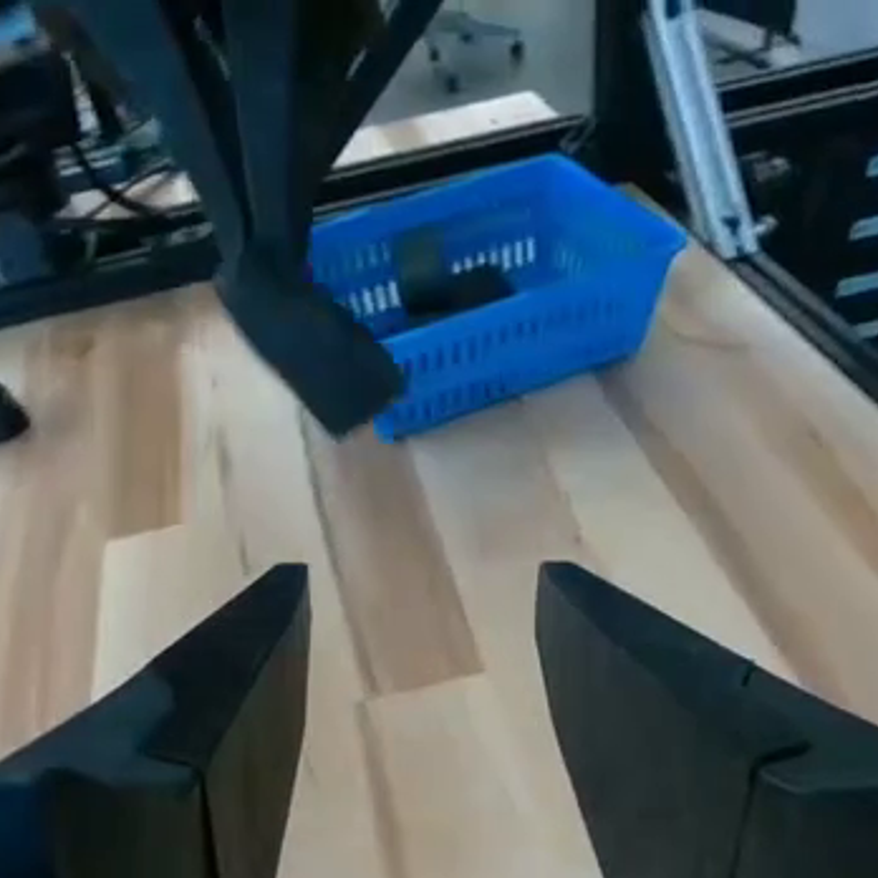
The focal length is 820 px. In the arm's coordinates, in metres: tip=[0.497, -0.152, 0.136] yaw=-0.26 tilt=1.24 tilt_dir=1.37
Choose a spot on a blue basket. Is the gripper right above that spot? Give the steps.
Blue basket: at (531, 215)
Where the gripper would land: below the image
Gap right in the image ≈ 0.062 m
Gap up in the image ≈ 0.327 m
Image right, in the arm's axes = (cos(yaw), sin(yaw)) = (cos(-0.26), sin(-0.26)) = (0.966, -0.257)
Image up, in the arm's axes = (-sin(yaw), cos(yaw)) = (0.257, 0.966)
Move = gap right × image right + gap up × image up = 0.062 × (0.966, -0.257) + 0.327 × (0.257, 0.966) = (0.144, 0.300) m
Target = tip + move = (0.497, -0.152) + (0.144, 0.300) = (0.641, 0.148) m
Distance to move = √(0.144² + 0.300²) = 0.333 m
Lined up (within 0.02 m)? 0.333 ≥ 0.02, so no
